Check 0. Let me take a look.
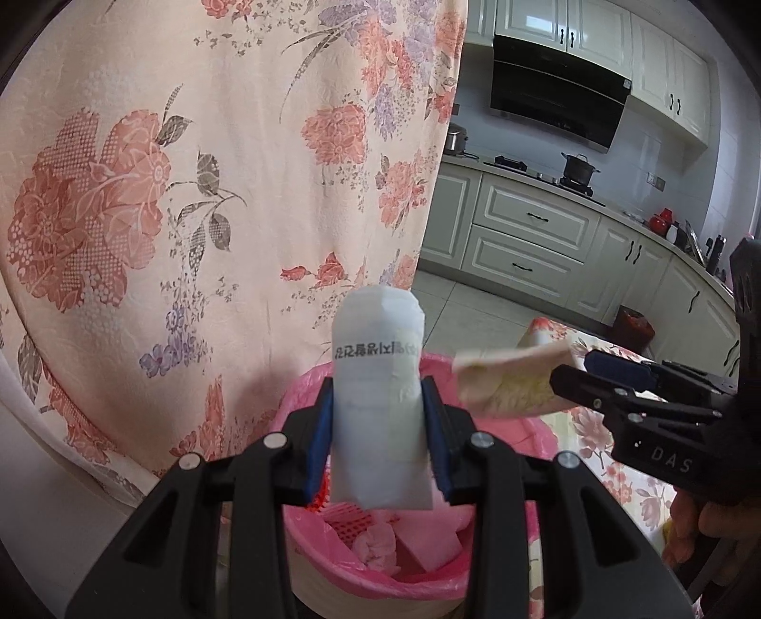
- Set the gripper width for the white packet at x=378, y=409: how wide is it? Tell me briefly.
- Just about 0.034 m.
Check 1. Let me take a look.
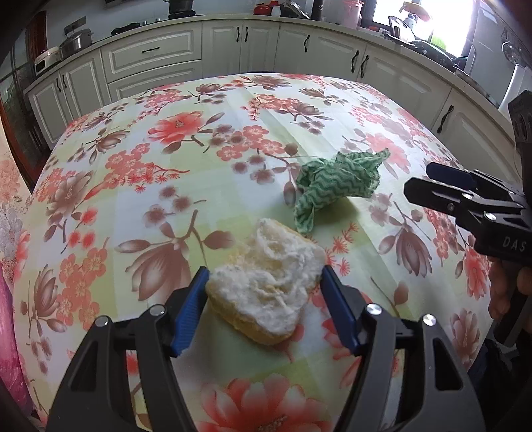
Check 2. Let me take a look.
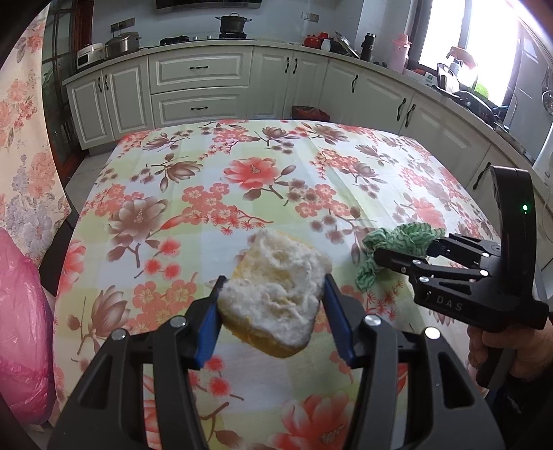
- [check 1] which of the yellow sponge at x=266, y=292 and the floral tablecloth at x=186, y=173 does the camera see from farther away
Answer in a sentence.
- I'd go with the floral tablecloth.
